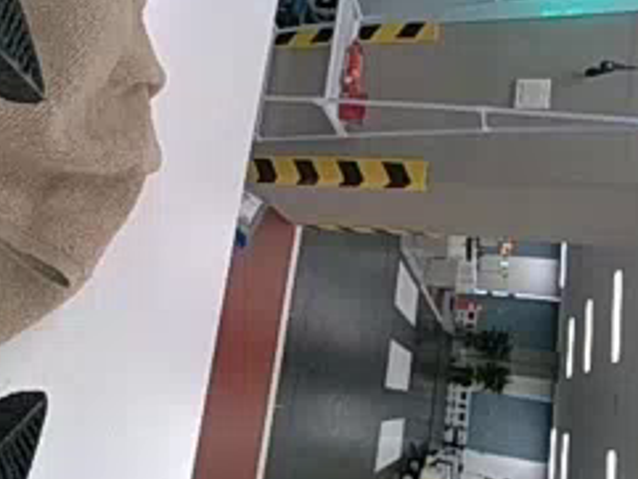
The distance between the lens and pixel <496, 369> is 44 ft.
For pixel <266, 456> versus pixel <504, 263>, the deeper object is pixel <504, 263>.
The camera's distance to pixel <96, 17> comes out to 1 ft.
Pixel <496, 369> lies at a distance from pixel <284, 226> of about 38 ft.
The distance between the lens and pixel <284, 226> is 10 ft.
